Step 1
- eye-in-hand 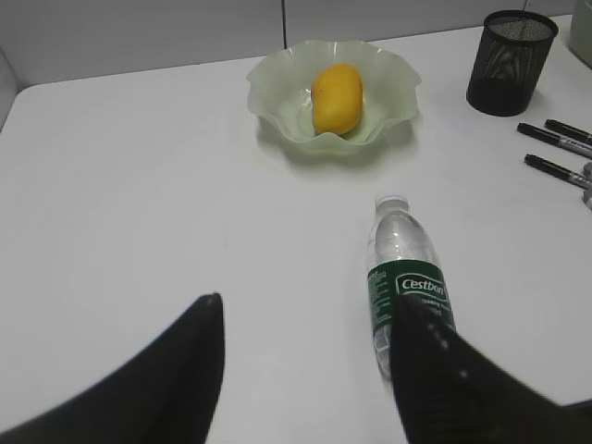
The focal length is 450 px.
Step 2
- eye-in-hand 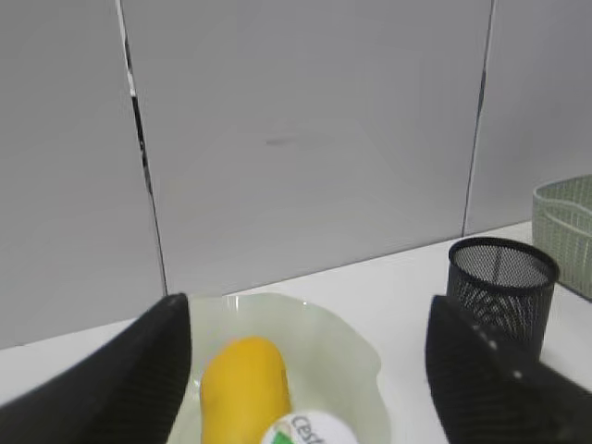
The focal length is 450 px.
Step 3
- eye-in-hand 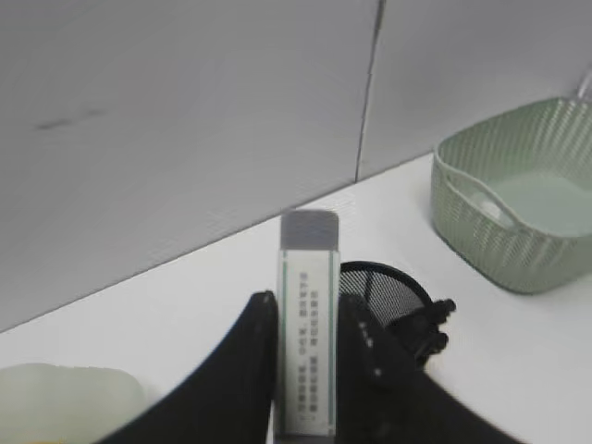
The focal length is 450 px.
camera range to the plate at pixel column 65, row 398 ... 28.7 cm.
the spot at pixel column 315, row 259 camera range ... 10.9 cm.
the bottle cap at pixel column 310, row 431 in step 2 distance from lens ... 13.9 cm.
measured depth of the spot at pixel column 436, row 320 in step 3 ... 25.7 cm.
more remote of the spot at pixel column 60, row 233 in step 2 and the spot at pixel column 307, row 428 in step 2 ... The spot at pixel column 60, row 233 in step 2.
